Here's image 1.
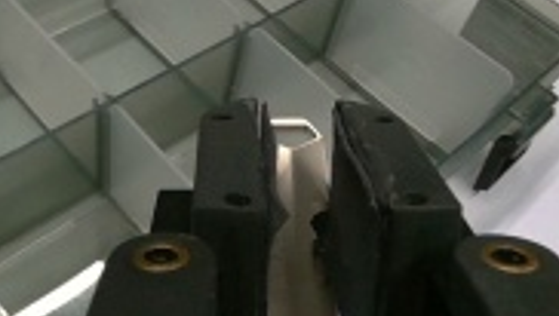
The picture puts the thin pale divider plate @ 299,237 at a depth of 0.096 metres.
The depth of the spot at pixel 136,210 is 0.182 metres.
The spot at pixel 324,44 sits 0.238 metres from the camera.
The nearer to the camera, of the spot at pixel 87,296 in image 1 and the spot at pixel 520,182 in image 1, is the spot at pixel 87,296 in image 1.
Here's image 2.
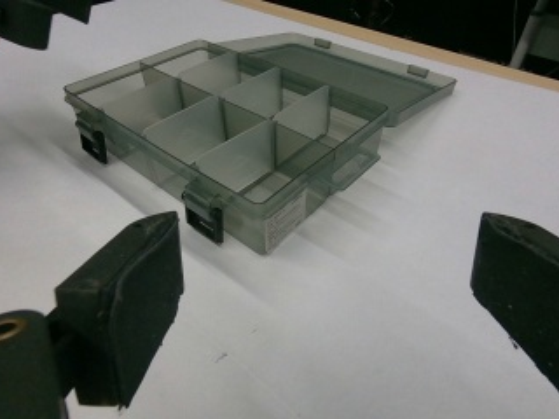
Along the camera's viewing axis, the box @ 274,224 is 0.201 metres out.
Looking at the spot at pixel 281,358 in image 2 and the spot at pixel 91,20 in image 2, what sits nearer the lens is the spot at pixel 281,358 in image 2.
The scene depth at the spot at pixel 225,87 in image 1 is 0.204 metres.
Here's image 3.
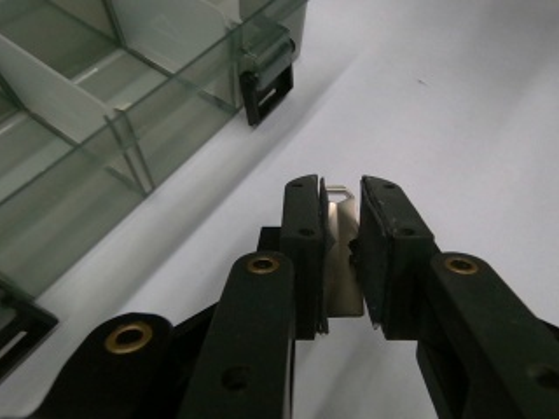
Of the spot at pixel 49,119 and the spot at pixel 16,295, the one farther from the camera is the spot at pixel 49,119.
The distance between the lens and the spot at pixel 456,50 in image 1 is 0.203 metres.
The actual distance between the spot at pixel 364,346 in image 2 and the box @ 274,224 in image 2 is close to 0.074 metres.
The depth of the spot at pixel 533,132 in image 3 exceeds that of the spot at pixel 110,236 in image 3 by 0.033 metres.
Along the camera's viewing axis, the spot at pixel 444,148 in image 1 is 0.225 metres out.
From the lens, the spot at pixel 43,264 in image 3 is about 0.112 metres away.
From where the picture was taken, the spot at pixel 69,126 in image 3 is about 0.135 metres away.
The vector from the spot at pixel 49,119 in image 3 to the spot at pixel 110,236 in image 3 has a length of 0.052 metres.
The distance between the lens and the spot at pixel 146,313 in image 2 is 0.075 metres.
